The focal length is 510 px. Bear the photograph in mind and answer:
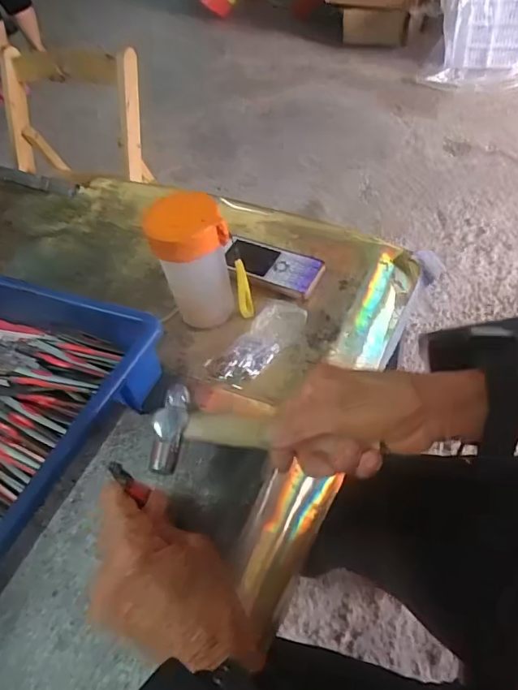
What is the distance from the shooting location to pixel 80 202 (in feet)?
2.32

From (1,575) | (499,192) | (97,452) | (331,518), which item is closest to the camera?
(1,575)

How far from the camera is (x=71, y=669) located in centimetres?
31.0

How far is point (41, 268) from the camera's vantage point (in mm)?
629

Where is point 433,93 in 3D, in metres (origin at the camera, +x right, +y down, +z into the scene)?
(0.609, -0.875, 1.777)

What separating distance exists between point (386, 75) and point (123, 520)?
2.04m

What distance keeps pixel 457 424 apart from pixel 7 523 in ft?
1.04

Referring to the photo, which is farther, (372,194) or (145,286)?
(372,194)

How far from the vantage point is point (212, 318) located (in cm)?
53.5

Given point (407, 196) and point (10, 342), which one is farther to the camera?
point (407, 196)

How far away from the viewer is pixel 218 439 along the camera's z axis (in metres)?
0.35

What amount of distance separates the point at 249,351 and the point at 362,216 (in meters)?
1.05

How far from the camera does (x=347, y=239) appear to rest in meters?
0.60

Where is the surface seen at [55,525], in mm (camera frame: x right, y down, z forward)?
(-146, 130, 367)

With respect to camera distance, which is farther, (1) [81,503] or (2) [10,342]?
(2) [10,342]

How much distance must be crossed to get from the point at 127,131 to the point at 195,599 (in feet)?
3.46

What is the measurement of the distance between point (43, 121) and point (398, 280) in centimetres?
155.3

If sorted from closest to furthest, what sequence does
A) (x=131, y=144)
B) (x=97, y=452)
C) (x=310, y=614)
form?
(x=97, y=452) → (x=310, y=614) → (x=131, y=144)

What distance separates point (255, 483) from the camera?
0.37m

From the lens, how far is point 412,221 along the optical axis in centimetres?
142.5

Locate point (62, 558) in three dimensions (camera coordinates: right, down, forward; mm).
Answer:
(-135, 148, 352)

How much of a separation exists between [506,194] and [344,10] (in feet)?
4.06

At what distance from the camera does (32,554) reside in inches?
13.92
